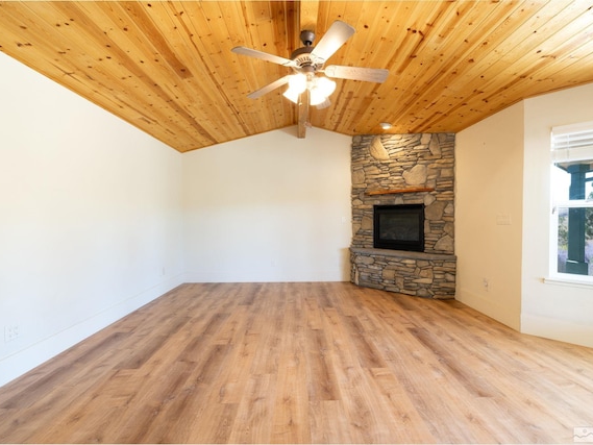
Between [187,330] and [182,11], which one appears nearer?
[182,11]

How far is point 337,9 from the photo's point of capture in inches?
70.4

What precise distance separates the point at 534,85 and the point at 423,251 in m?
2.43

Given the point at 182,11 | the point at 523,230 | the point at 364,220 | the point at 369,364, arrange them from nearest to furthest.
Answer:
the point at 182,11 < the point at 369,364 < the point at 523,230 < the point at 364,220

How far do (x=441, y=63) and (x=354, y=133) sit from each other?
2322mm

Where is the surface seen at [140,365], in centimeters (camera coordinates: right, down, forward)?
(-129, 119, 211)

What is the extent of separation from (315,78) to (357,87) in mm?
1143

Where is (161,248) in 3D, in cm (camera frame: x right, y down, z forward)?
(-214, 41, 403)

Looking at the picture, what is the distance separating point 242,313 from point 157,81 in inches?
107

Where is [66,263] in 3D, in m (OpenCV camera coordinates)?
(-2.16, 0.38, 2.41)

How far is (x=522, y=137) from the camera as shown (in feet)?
8.48

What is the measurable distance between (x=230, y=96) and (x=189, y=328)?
272cm

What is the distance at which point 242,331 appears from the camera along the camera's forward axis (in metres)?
2.69

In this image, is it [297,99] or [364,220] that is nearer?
[297,99]

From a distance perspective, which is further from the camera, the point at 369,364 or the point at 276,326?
the point at 276,326

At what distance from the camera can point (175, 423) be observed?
151 cm

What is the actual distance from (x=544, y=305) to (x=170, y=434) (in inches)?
135

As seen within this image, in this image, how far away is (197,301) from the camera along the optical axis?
12.1 ft

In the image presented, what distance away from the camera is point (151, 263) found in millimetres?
3781

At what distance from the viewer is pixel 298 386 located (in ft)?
5.90

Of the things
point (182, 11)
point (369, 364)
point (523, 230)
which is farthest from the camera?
point (523, 230)

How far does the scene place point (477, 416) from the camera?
1493 mm

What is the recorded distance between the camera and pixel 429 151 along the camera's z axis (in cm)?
390
